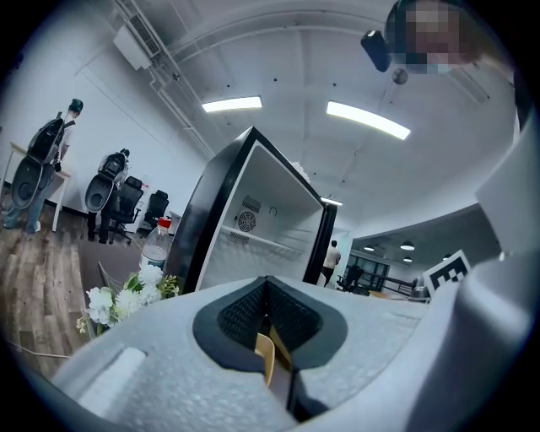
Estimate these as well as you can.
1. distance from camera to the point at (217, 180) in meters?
0.25 m
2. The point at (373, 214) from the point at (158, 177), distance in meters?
6.85 m
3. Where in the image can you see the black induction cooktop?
No black induction cooktop visible
